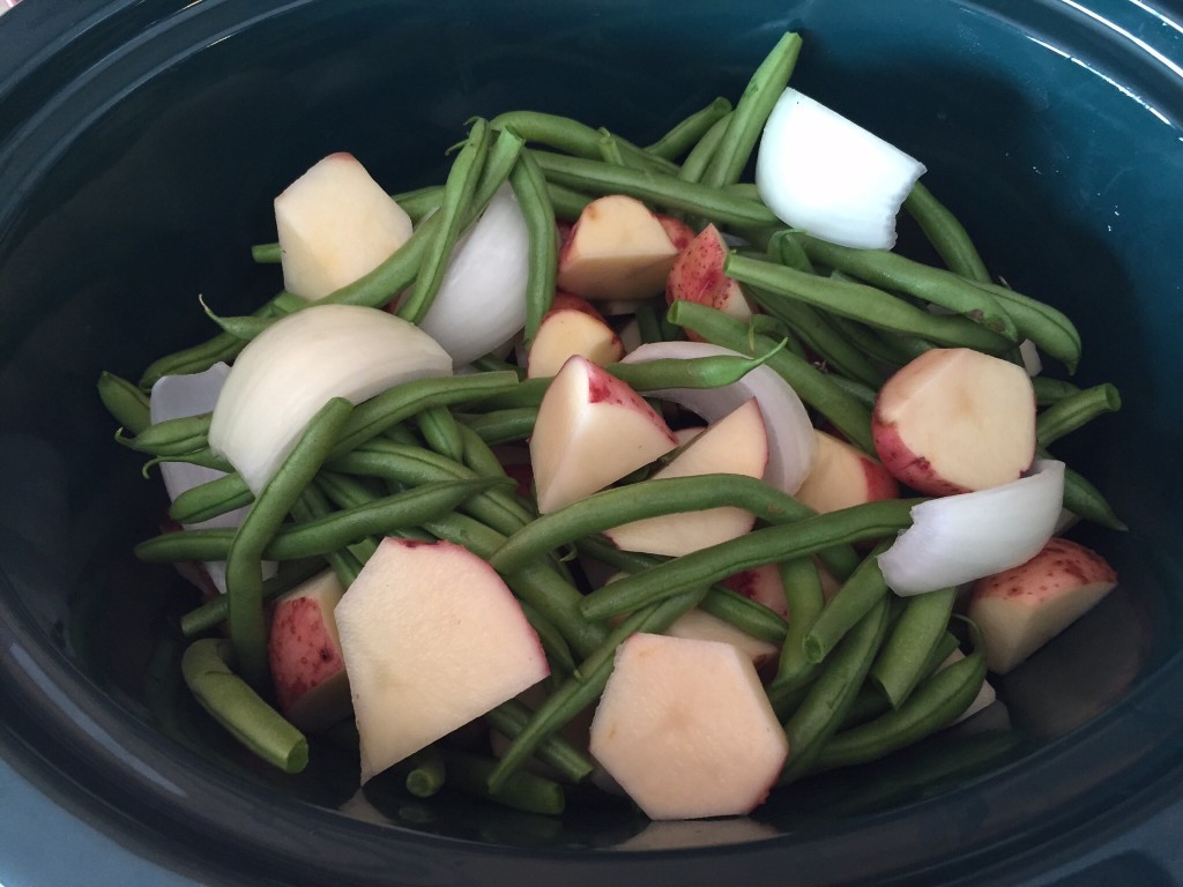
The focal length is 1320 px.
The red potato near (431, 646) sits 30 cm from the camera.
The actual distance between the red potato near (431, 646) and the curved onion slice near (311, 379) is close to 7 cm.
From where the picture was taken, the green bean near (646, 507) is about 32 cm away.
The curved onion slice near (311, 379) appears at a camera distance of 32 cm.
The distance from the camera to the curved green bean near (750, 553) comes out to 32 cm.
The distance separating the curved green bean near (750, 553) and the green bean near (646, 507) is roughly 3 cm.
